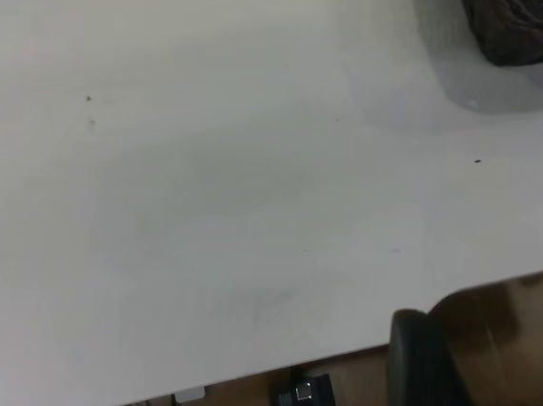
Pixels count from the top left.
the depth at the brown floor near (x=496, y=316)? Estimated at 1.155 m.
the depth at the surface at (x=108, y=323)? Estimated at 0.409 m.
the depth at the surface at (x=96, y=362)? Estimated at 0.402 m.
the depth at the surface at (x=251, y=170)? Estimated at 0.438 m.
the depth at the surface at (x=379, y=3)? Estimated at 0.475 m.
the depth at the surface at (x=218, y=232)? Estimated at 0.425 m.
